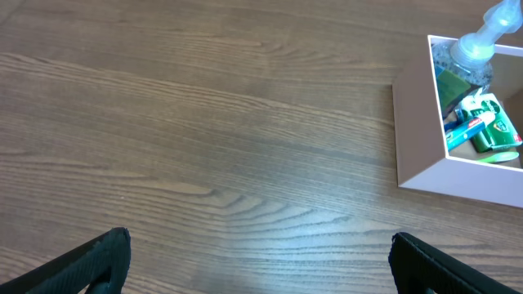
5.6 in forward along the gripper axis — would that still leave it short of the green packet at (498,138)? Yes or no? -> yes
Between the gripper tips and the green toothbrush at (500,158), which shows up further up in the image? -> The green toothbrush at (500,158) is further up in the image.
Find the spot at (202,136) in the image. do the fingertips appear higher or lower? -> The fingertips are lower in the image.
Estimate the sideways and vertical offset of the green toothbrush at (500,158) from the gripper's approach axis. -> It's 34.1 cm right and 10.7 cm down in the gripper's frame.
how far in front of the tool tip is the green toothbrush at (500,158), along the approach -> About 26.1 cm.
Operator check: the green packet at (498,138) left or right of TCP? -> I'd say right.
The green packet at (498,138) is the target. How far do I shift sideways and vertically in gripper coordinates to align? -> To center the green packet at (498,138) on the tool axis, the gripper moves 33.8 cm right and 8.1 cm down.
